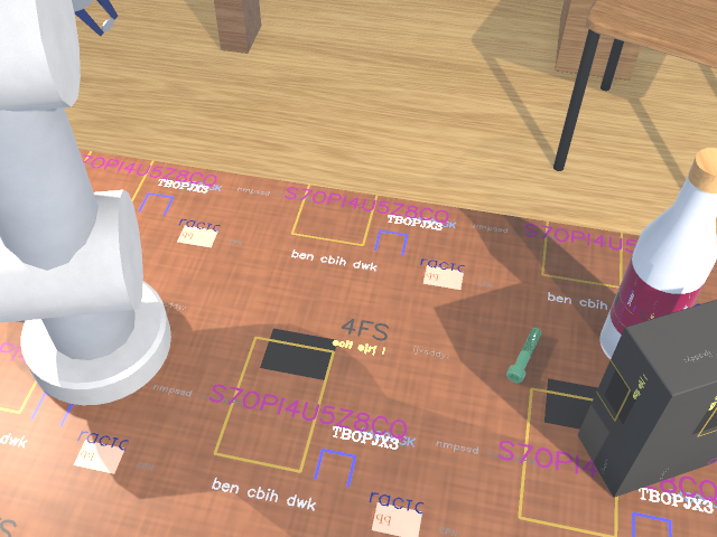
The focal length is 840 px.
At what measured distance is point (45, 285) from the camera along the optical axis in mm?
633

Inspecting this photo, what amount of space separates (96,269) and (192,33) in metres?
2.141

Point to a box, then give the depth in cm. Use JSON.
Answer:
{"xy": [682, 391], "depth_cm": 56.7}

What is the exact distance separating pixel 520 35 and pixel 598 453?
2.130m

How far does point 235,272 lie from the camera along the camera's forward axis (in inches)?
32.95

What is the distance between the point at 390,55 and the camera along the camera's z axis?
2.545 meters

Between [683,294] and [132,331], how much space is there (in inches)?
18.52

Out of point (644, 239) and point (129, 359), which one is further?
point (129, 359)

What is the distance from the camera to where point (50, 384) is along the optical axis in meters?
0.716

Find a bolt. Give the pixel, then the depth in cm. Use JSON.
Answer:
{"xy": [523, 357], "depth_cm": 76.1}

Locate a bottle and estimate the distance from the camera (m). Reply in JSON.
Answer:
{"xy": [673, 250], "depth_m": 0.653}

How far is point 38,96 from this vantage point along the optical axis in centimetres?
49.3

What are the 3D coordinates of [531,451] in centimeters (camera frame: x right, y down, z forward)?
(14.7, 15.5, 71.5)

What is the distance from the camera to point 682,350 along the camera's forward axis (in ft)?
1.928

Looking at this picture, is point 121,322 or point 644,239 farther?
point 121,322

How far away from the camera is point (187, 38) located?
8.519 ft

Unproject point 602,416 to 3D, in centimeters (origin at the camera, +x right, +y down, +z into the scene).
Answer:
(19.3, 11.8, 67.1)

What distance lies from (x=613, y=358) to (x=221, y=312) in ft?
1.207

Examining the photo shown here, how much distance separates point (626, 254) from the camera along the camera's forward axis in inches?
33.69
